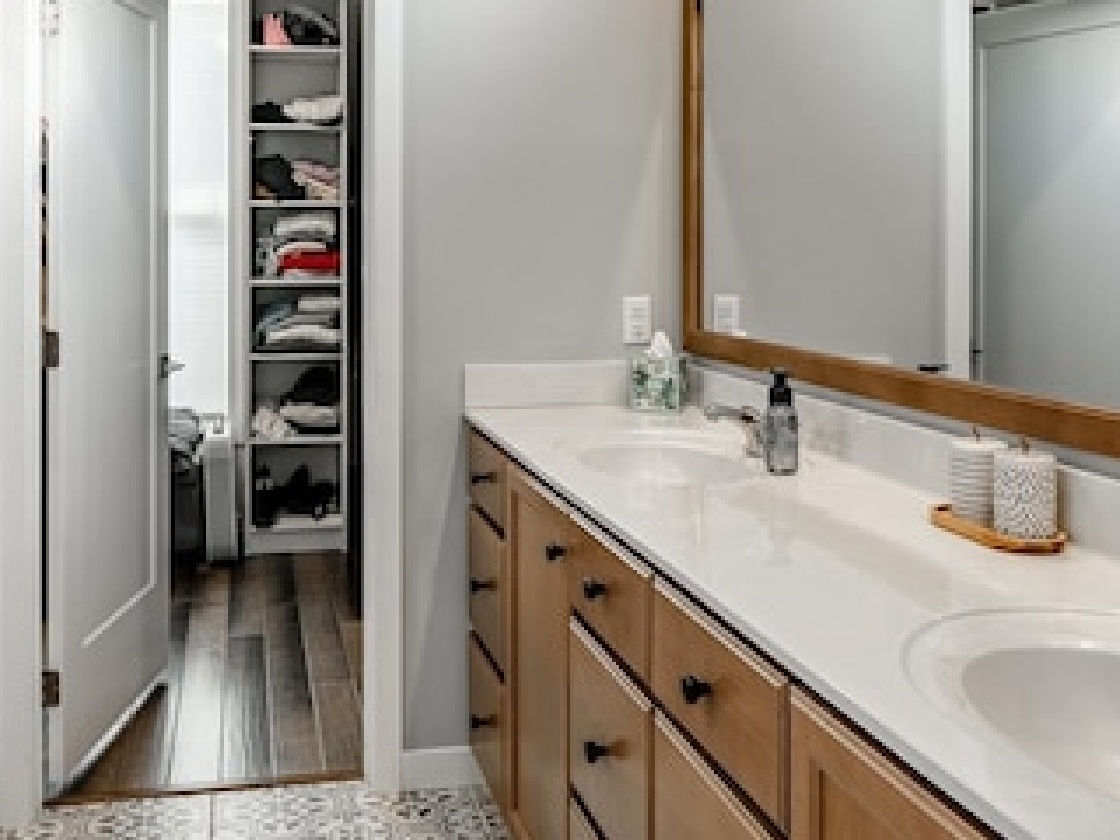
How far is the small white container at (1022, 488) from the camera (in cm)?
151.4
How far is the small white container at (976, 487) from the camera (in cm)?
161.2
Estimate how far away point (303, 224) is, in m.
4.457
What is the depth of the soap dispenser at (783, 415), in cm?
202.3
